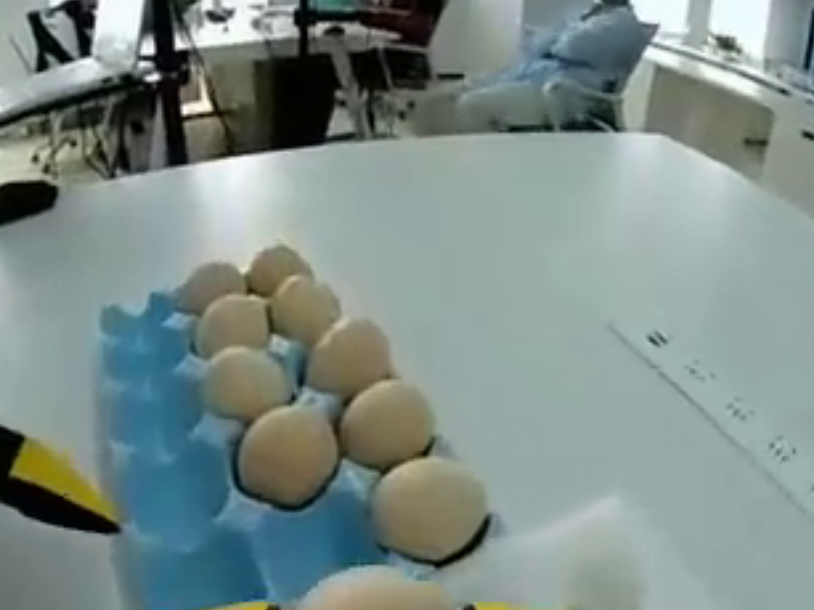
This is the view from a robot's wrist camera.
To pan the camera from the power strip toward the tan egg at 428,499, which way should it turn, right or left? Left
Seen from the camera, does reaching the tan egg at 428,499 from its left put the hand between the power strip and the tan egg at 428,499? No
